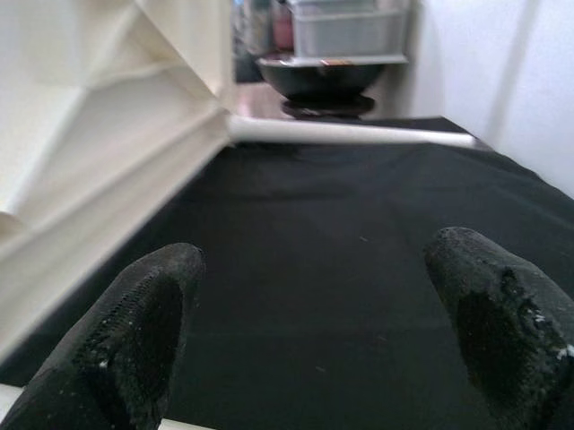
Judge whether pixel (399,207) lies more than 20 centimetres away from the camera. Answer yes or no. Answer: yes
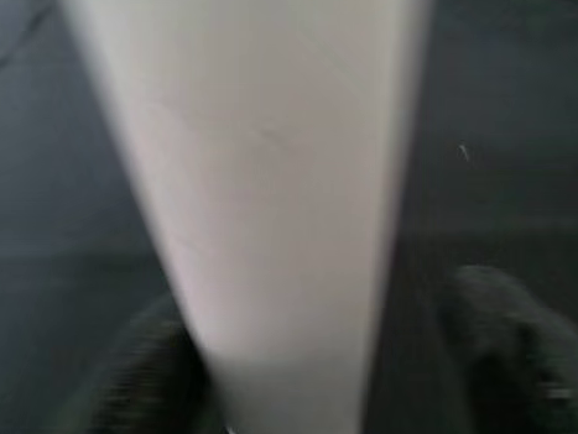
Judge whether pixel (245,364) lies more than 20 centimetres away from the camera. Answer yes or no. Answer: no
